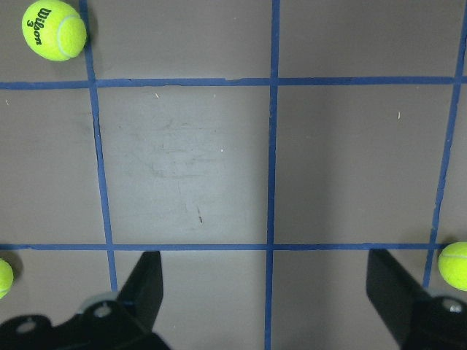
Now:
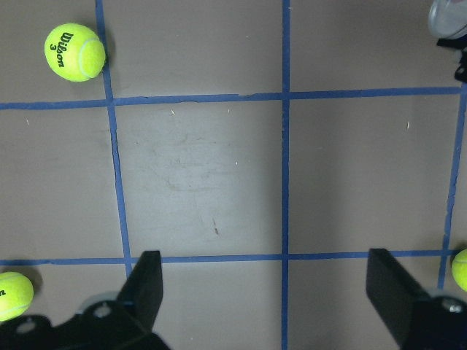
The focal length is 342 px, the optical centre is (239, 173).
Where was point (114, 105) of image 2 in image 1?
[96, 87]
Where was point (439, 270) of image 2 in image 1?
[426, 264]
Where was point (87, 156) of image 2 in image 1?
[68, 139]
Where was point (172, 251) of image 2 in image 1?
[155, 239]
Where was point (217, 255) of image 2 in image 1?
[201, 244]
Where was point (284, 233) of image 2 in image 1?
[269, 223]
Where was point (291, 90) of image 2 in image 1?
[279, 75]
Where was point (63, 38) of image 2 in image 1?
[40, 14]
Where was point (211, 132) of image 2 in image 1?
[197, 117]
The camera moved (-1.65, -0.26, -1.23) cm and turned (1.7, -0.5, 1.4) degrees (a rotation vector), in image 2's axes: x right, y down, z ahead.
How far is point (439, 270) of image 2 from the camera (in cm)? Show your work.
In image 1: (426, 264)
Lens distortion: small
With the camera's turn undone = (426, 264) rotated by (-1.7, 0.5, -1.4) degrees = (434, 271)
Shift in x = 434 − 439 = -5 px, too small to triangulate
Estimated depth ≈ 52.0 cm
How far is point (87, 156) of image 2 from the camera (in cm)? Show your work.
In image 1: (68, 139)
Lens distortion: small
With the camera's turn undone = (68, 139) rotated by (-1.7, 0.5, -1.4) degrees = (71, 153)
Shift in x = 71 − 87 = -16 px
Pixels from centre = 71 − 239 = -168 px
Depth = (focal length × move right − pixels from centre × move ahead) ÷ shift = (342 × (-1.65) − (-168) × (-1.23)) ÷ (-16) = (-564.3 − 206.64) ÷ (-16) = -770.94 ÷ (-16) = 48.2 cm
